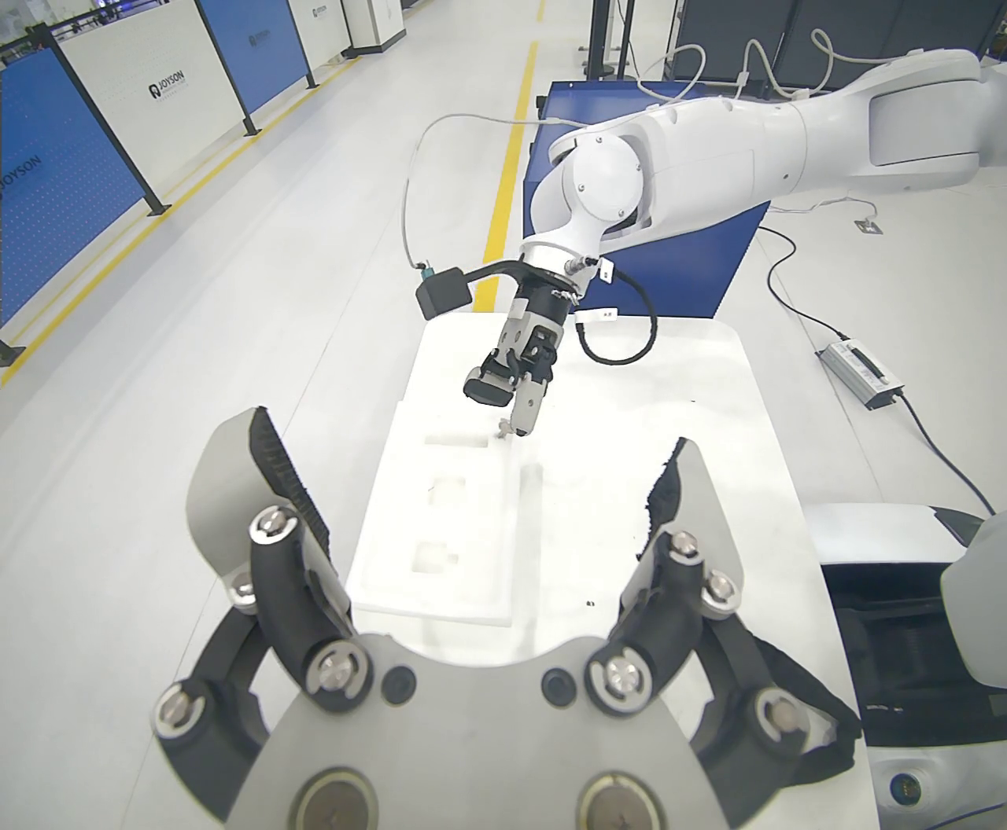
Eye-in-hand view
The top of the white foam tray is 4 centimeters above the table.
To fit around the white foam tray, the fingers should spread 19 centimeters.
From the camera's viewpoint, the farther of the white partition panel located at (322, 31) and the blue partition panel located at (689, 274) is the white partition panel.
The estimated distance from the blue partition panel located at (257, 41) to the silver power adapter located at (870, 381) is 535 centimeters.
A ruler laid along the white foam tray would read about 29 centimeters.
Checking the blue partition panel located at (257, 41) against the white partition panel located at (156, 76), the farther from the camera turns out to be the blue partition panel.
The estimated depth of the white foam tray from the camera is 48 centimeters.
